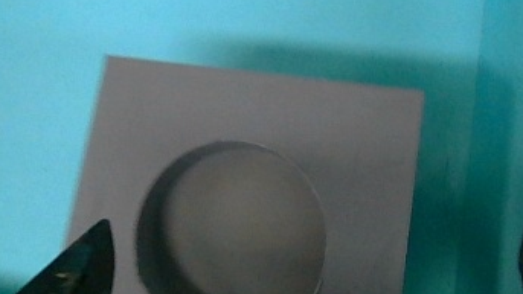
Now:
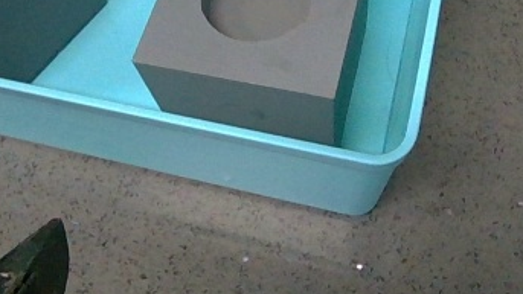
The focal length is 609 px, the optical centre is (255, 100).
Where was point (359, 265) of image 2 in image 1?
out of view
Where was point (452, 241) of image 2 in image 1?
out of view
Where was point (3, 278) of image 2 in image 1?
on the gripper
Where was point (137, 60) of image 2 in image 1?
out of view
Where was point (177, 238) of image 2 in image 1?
out of view
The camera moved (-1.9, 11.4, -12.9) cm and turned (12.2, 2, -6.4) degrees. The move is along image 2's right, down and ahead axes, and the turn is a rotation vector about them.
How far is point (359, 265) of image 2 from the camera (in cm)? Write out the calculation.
In image 1: out of view, so can't triangulate
Depth by eye ≈ 29.3 cm
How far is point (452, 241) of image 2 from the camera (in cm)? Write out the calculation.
In image 1: out of view, so can't triangulate
Depth by eye ≈ 29.3 cm
